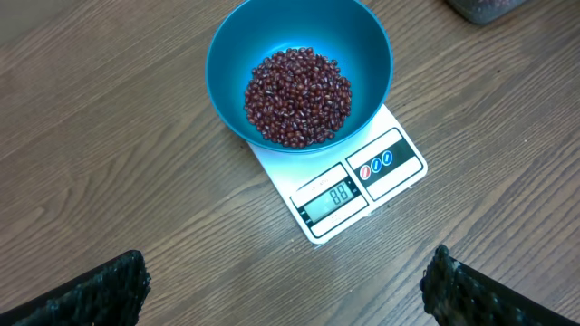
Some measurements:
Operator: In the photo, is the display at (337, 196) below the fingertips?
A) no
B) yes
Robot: A)
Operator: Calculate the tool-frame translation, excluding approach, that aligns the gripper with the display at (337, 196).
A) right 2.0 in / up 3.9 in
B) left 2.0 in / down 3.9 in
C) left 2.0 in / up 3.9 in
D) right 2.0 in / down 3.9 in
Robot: D)
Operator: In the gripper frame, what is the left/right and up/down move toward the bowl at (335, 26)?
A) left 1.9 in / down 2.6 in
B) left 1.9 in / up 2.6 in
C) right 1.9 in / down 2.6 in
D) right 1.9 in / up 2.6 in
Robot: D)
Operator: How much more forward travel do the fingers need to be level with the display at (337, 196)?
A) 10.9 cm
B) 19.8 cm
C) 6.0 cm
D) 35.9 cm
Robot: B)
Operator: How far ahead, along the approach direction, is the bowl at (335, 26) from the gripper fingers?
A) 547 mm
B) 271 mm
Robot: B)
